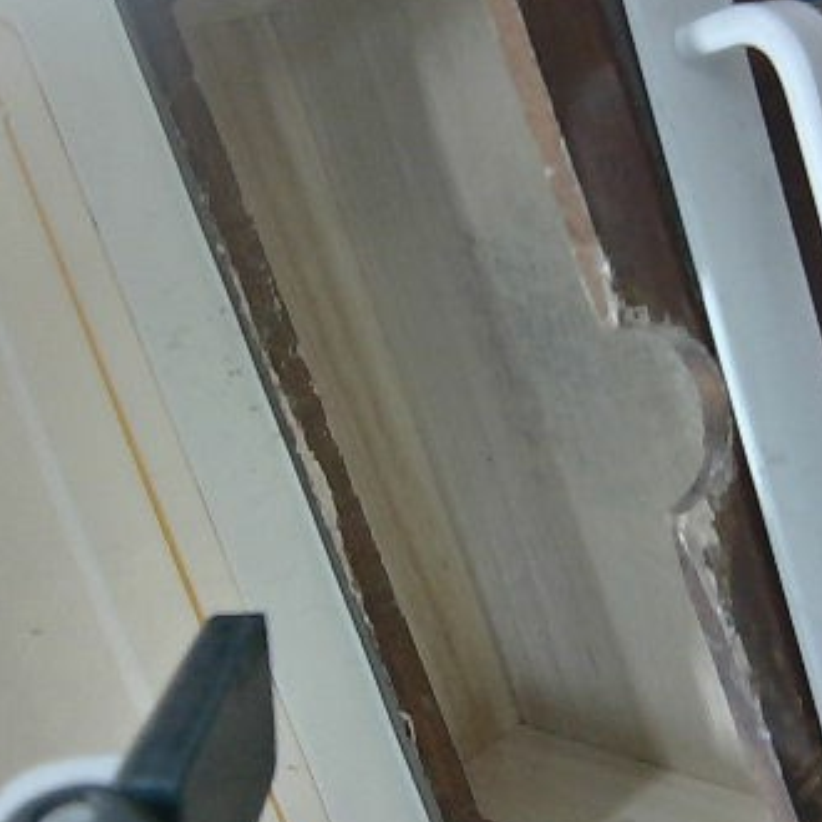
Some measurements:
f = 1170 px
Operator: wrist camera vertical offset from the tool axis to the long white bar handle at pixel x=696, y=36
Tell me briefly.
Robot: Nudge it 81 mm up.
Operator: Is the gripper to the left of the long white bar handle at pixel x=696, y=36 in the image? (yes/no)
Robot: yes
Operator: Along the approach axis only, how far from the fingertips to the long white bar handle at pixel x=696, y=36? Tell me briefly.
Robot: Looks like 85 mm.
